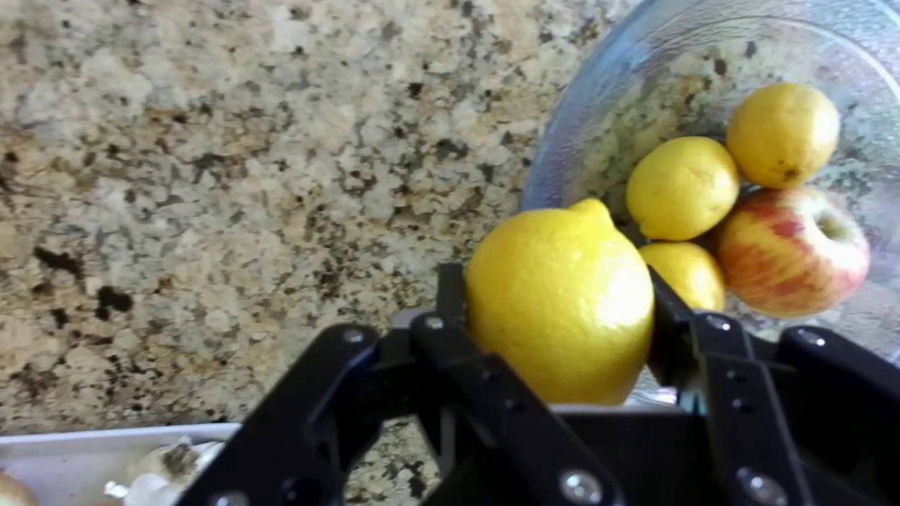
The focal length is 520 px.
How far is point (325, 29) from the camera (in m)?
0.310
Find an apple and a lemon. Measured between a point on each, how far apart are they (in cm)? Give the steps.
Apple: at (792, 257), depth ≈ 29.0 cm
Lemon: at (685, 266), depth ≈ 30.3 cm
Difference across the image ≈ 5.4 cm
Depth difference = 30.3 - 29.0 = 1.3 cm
Distance = √(difference across the image² + depth difference²) = √(5.4² + 1.3²) = 5.6 cm
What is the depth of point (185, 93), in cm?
31.5
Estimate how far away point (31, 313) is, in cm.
35.2
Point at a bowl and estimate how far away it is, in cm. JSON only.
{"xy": [692, 51], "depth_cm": 32.8}
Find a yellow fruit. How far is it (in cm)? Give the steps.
Location: (785, 120)
Edge pixels: (750, 94), (815, 172)
Size in pixels = √((815 - 750)² + (172 - 94)²) = 102 px
Physical size ≈ 5.7 cm
Depth = focal length · physical size / size in pixels = 520 · 5.7 / 102 = 29.1 cm
